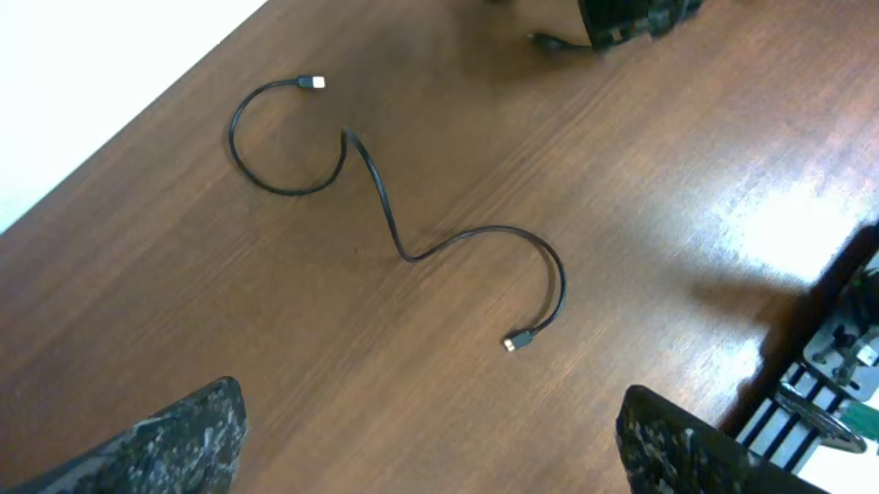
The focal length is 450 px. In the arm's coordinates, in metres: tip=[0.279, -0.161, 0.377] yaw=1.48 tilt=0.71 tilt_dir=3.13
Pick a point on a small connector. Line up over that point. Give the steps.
Small connector: pixel (519, 338)
Where the gripper would land: (461, 372)
Offset right in the image ≈ 0.062 m
Offset up in the image ≈ 0.037 m
Image right, in the arm's axes = (cos(yaw), sin(yaw)) = (cos(1.48), sin(1.48)) = (0.091, 0.996)
Image up, in the arm's axes = (-sin(yaw), cos(yaw)) = (-0.996, 0.091)
Move = offset right × image right + offset up × image up = 0.062 × (0.091, 0.996) + 0.037 × (-0.996, 0.091) = (-0.031, 0.065) m
New position = tip + move = (0.279, -0.161) + (-0.031, 0.065) = (0.248, -0.096) m
Distance to move = √((-0.031)² + 0.065²) = 0.072 m
Already lined up (within 0.02 m)? 0.072 ≥ 0.02, so no
